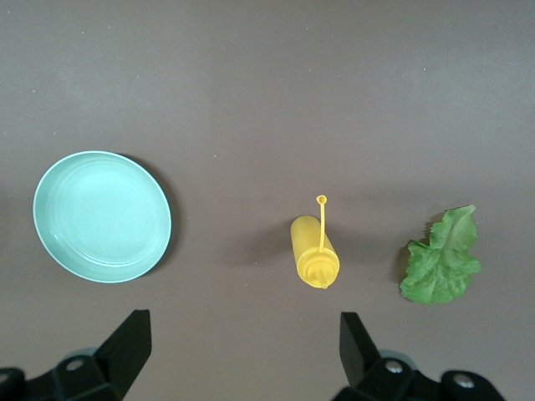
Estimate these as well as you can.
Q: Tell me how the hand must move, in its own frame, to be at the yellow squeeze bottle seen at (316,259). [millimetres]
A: Right 63 millimetres / down 24 millimetres / forward 183 millimetres.
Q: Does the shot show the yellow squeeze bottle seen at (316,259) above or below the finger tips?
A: Above.
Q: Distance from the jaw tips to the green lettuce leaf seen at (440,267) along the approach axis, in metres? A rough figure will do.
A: 0.33 metres.
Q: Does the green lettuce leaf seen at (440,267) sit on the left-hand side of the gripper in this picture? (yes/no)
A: No.
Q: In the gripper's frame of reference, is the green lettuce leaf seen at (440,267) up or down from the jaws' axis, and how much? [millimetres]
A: Down 82 millimetres.
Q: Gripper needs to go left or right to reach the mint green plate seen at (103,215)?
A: Left.
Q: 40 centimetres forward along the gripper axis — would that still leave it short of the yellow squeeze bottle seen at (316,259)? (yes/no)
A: No.
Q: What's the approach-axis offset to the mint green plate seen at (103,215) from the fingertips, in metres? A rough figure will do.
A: 0.33 metres.
